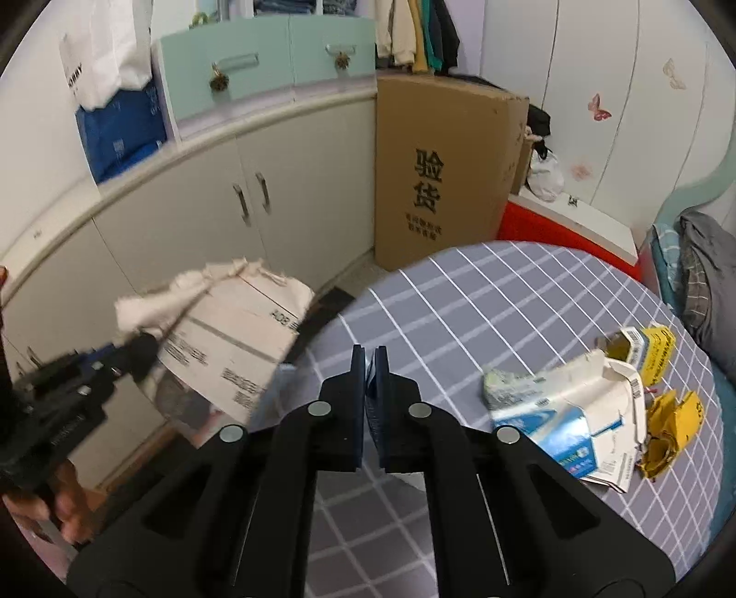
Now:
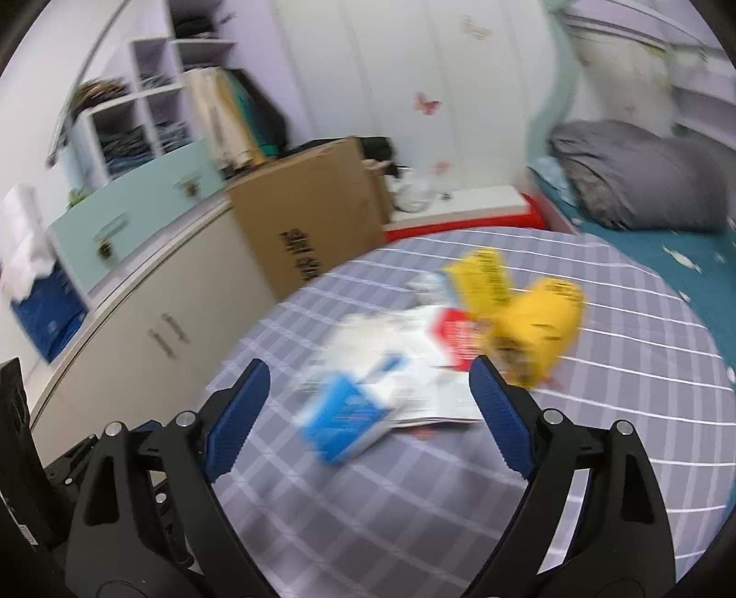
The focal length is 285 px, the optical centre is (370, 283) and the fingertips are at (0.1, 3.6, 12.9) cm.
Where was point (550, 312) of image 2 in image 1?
[692, 428]
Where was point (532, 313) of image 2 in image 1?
[686, 424]
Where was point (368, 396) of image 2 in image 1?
[595, 453]
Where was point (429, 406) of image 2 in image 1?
[614, 472]
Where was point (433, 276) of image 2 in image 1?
[640, 337]
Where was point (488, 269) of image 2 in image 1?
[664, 353]
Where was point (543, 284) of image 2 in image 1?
[695, 400]
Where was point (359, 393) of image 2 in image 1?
[592, 447]
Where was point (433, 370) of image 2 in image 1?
[633, 443]
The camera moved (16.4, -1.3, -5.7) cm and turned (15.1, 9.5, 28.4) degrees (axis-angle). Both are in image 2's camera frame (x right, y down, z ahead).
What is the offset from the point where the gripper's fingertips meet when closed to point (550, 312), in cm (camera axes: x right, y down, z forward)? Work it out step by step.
Match in image 1: (692, 428)
Lens distortion: too large to triangulate
Depth ≈ 17.5 cm
Right of the camera ≈ 13.0 cm
Down from the camera ≈ 2.0 cm
Offset = (right, down, depth) - fingertips = (13.0, 2.0, 17.5) - (0.1, 3.6, 12.9) = (12.9, -1.6, 4.6) cm
Is that point where the fingertips would close? no
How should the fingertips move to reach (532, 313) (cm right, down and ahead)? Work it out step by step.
Match in image 1: (686, 424)
Lens distortion: too large to triangulate
Depth ≈ 17.7 cm
Right of the camera ≈ 11.4 cm
Down from the camera ≈ 2.1 cm
Offset = (right, down, depth) - fingertips = (11.4, 2.1, 17.7) - (0.1, 3.6, 12.9) = (11.3, -1.5, 4.8) cm
Is that point where the fingertips would close? no
